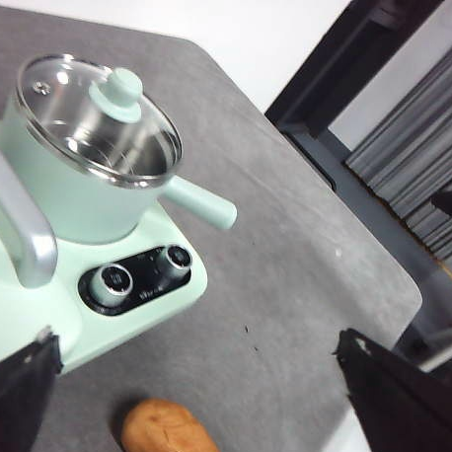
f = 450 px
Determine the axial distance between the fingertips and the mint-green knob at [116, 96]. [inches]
Approximately 11.4 inches
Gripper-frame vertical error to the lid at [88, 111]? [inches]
Up by 1.5 inches
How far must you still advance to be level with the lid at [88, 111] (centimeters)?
Approximately 29.7 centimeters
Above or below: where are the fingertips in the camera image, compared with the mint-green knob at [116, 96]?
Below
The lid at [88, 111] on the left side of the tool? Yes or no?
Yes
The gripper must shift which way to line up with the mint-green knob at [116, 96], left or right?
Left
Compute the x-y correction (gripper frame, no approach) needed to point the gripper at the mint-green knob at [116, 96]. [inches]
Left by 2.8 inches and up by 2.0 inches
